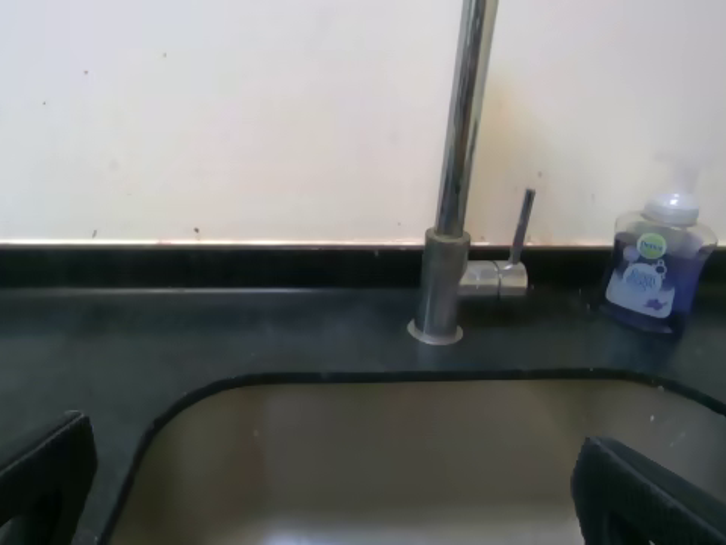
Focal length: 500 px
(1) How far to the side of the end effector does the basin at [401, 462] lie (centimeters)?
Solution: Right: 5.3 cm.
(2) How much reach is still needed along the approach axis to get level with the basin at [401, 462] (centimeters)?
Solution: 21.9 cm.
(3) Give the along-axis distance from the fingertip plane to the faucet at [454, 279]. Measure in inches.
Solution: 11.2 in.
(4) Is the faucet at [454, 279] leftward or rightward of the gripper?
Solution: Right.
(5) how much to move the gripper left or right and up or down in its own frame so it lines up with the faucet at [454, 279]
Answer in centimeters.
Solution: Right: 9.3 cm, down: 12.0 cm.
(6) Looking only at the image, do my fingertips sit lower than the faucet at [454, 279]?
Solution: Yes.
